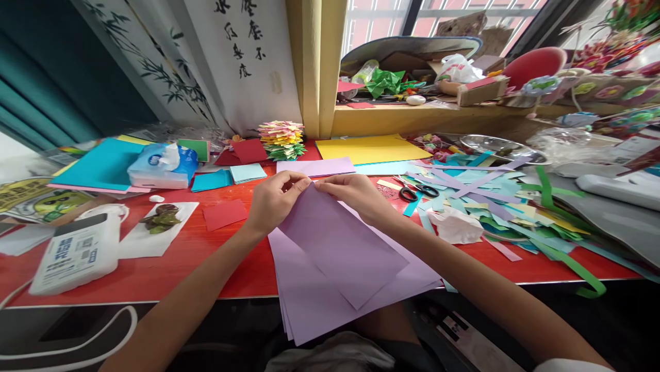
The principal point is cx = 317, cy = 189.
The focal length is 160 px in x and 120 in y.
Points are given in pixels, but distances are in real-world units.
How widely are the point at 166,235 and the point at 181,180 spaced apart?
161 mm

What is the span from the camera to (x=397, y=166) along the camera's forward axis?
446 millimetres

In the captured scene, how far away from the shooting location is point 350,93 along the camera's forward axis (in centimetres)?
57.6

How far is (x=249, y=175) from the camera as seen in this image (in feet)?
1.377

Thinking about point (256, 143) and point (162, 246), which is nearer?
point (162, 246)

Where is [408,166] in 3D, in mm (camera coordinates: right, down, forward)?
(249, -84, 445)

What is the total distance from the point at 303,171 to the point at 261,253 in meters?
0.262

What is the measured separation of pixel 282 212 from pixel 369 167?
328 mm

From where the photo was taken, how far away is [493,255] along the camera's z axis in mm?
255

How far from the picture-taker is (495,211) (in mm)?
297

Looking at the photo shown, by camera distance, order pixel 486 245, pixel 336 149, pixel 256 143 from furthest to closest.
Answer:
pixel 336 149
pixel 256 143
pixel 486 245

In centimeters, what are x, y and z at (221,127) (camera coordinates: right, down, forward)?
(-32.2, -27.4, 54.4)

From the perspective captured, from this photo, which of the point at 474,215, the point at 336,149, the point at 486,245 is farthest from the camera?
the point at 336,149

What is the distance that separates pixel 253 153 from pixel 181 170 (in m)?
0.171

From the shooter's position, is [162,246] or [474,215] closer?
[162,246]

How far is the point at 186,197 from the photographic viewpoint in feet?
1.209

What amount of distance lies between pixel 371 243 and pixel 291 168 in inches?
12.18

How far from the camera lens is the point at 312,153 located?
519 mm

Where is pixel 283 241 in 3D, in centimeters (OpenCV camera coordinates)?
(-5.4, 10.9, 26.1)

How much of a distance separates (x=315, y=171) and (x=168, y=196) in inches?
13.78

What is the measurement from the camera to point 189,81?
42.9cm

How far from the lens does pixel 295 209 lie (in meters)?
0.241
